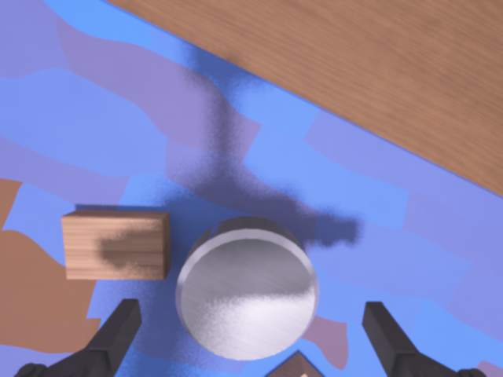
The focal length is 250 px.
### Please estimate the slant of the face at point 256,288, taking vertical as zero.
Approximately 90 deg

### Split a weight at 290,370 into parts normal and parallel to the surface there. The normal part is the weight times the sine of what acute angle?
Approximately 0 deg

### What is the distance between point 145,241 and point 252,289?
Approximately 71 mm

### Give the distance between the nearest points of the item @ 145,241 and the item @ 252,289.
Approximately 10 mm

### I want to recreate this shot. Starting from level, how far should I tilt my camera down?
Approximately 80 deg

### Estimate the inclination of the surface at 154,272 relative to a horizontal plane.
Approximately 0 deg

